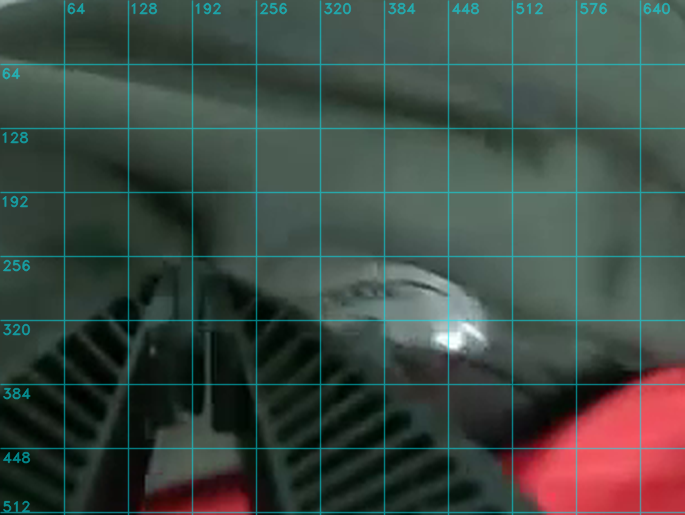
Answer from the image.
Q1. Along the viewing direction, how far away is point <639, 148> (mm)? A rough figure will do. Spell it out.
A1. One hundred fifty-five millimetres.

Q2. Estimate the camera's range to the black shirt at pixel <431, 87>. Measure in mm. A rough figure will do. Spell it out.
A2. One hundred forty-seven millimetres.

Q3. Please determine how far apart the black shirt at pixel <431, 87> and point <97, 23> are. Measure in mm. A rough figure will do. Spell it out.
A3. Forty-nine millimetres.

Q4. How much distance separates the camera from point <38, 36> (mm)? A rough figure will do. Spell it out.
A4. One hundred forty-one millimetres.

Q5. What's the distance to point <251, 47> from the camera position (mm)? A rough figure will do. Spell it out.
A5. One hundred forty millimetres.

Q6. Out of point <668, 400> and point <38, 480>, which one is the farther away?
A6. Point <668, 400>.

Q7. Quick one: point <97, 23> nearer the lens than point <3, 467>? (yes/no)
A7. No.

